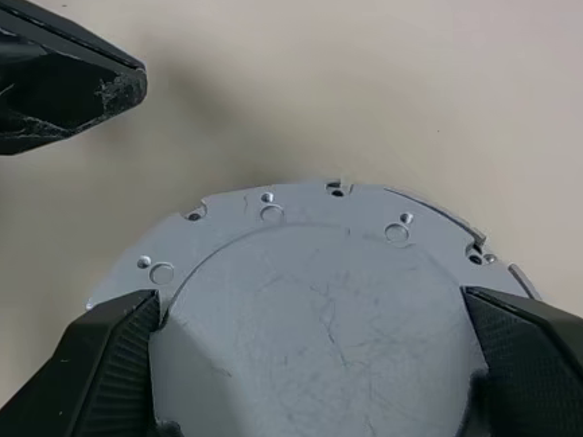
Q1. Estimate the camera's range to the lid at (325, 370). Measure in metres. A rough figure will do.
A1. About 0.09 metres.

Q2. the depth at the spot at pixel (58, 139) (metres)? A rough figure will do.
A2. 0.11 metres.

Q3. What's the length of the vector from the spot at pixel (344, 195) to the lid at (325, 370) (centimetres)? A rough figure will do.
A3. About 4 centimetres, straight-line.

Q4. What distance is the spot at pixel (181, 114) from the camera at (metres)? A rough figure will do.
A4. Depth: 0.18 metres.

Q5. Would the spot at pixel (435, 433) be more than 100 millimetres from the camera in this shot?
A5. No

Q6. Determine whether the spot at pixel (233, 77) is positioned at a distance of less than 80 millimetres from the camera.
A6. No

